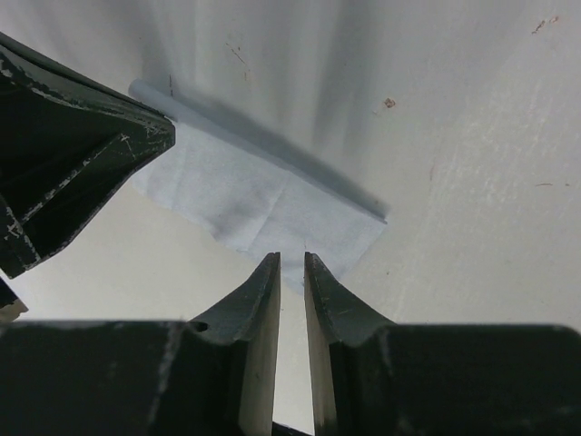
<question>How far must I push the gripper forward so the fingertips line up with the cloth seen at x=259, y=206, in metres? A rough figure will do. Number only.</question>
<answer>0.05</answer>
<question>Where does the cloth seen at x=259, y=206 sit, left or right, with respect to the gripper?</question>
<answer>left</answer>
